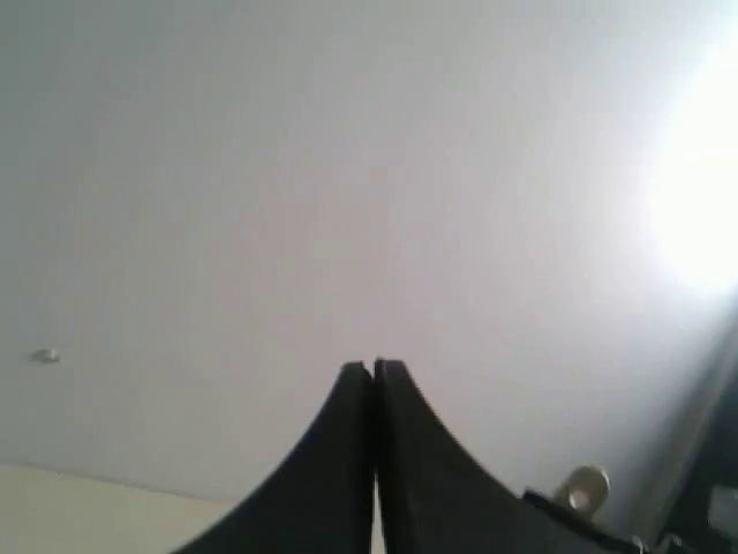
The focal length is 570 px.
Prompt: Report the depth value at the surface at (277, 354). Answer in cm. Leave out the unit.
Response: 70.7

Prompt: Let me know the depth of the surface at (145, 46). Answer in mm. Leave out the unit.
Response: 562

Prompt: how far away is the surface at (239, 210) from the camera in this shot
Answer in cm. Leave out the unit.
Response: 64.5

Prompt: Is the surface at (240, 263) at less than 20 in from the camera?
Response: Nope

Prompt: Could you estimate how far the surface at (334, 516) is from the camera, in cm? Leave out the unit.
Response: 6.6

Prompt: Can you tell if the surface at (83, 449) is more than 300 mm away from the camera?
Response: Yep

